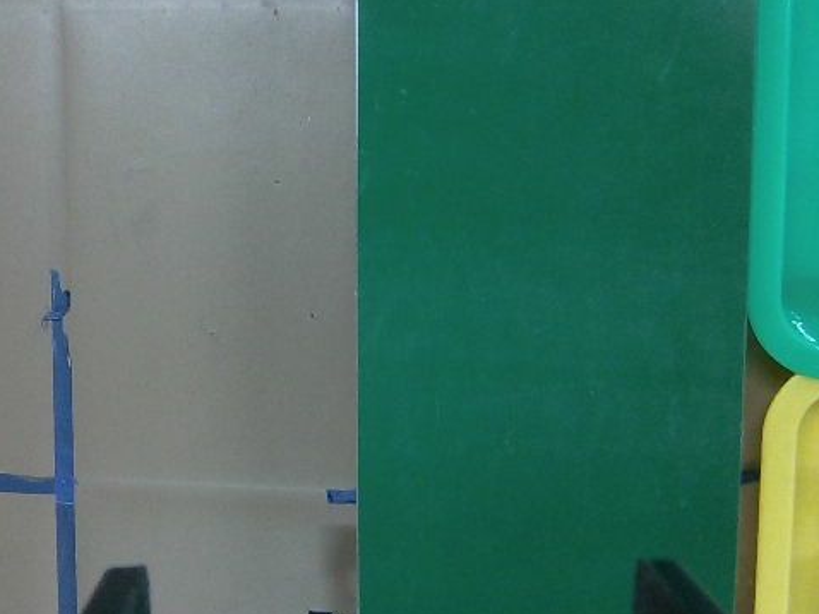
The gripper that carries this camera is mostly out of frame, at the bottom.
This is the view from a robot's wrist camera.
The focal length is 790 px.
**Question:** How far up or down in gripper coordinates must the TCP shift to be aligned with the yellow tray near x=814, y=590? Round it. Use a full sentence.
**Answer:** The up/down move of the end effector in its own frame that lines it up with the yellow tray near x=814, y=590 is 10 centimeters down.

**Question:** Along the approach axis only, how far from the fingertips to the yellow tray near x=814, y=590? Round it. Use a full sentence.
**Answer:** Only counting the approach direction, the yellow tray near x=814, y=590 is forward of the fingertip plane by 21 centimeters.

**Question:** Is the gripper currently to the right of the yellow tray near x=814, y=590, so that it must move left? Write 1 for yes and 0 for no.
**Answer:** 0

